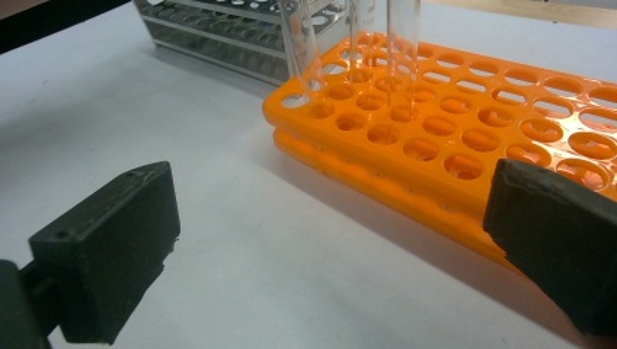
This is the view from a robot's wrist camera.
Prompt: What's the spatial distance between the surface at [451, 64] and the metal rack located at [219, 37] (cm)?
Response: 21.4 cm

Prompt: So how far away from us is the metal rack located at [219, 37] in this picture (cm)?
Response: 30.9 cm

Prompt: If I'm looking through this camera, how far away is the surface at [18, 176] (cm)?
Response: 26.5 cm

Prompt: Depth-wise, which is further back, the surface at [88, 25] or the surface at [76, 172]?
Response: The surface at [88, 25]

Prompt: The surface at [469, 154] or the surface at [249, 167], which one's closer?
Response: The surface at [469, 154]

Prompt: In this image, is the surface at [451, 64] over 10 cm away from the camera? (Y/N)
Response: Y

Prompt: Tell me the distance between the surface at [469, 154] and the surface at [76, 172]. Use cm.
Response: 29.2 cm

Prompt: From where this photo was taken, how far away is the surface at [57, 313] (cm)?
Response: 5.9 cm

